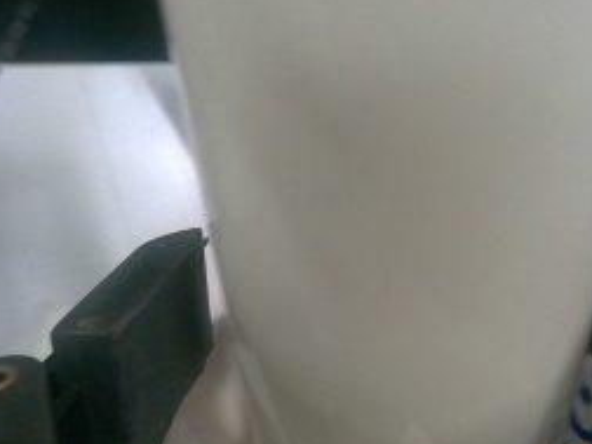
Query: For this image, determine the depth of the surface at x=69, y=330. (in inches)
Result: ~3 inches
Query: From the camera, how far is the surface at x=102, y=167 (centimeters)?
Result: ~39 centimeters
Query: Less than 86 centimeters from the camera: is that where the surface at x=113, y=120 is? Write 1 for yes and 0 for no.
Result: 1
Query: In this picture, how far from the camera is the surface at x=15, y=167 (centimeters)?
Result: ~38 centimeters
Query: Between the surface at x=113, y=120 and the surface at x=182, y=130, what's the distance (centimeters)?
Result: ~5 centimeters
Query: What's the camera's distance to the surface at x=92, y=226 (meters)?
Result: ~0.35 meters
